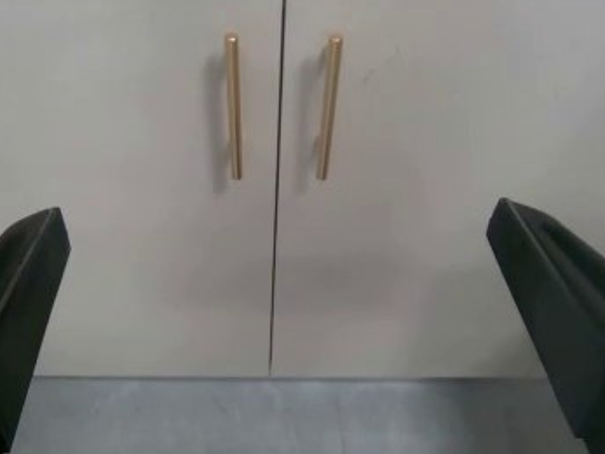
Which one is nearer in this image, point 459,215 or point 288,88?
point 288,88

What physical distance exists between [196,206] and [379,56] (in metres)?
0.233

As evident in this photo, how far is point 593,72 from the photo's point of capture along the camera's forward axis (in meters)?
0.509

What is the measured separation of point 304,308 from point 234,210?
204mm

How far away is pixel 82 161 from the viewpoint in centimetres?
51.7

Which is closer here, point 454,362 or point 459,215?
point 459,215

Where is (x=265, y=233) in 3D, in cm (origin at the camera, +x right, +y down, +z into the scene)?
(-4.2, 0.7, 62.1)

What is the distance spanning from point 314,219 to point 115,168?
21.3cm

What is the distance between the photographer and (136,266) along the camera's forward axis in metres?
0.638

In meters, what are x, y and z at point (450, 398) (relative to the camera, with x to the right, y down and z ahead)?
(0.248, 0.293, 0.987)

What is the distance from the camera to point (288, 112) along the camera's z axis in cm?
50.4

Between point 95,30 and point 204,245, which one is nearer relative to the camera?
point 95,30

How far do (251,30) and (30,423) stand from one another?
739 millimetres

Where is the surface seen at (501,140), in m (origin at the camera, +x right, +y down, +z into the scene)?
(0.183, -0.080, 0.557)

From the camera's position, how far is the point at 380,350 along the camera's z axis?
836 millimetres

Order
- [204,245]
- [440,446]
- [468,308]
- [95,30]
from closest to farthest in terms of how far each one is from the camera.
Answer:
1. [95,30]
2. [204,245]
3. [468,308]
4. [440,446]

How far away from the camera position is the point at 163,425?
890 millimetres

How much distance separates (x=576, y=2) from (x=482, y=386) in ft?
2.348

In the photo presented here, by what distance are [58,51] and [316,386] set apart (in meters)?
0.713

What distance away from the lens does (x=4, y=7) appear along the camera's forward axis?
401 millimetres

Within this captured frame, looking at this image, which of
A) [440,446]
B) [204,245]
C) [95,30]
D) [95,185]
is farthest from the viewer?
[440,446]

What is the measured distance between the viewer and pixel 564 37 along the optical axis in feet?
1.574

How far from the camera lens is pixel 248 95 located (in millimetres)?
486
